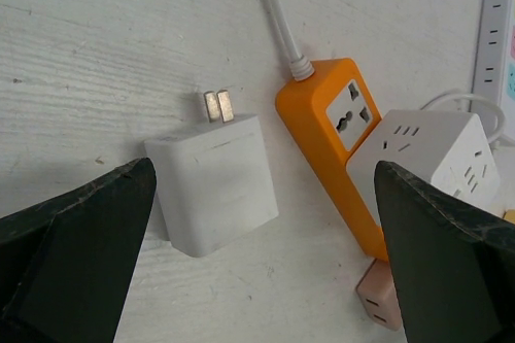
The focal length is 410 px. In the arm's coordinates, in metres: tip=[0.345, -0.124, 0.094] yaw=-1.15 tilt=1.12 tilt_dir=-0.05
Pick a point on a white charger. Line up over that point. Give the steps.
White charger: pixel (215, 187)
Going straight down, the gripper lands at: (199, 165)
Offset right in the image ≈ 0.009 m
Offset up in the image ≈ -0.012 m
Image right, in the arm's axes = (cos(yaw), sin(yaw)) = (cos(-1.15), sin(-1.15)) = (0.408, -0.913)
Image up, in the arm's axes = (-sin(yaw), cos(yaw)) = (0.913, 0.408)
Move = offset right × image right + offset up × image up = 0.009 × (0.408, -0.913) + (-0.012) × (0.913, 0.408) = (-0.007, -0.013) m
New position = tip + move = (0.345, -0.124) + (-0.007, -0.013) = (0.338, -0.137) m
Length of the move = √((-0.007)² + (-0.013)²) = 0.015 m
Lined up before the move (within 0.02 m)? 0.015 < 0.02, so yes
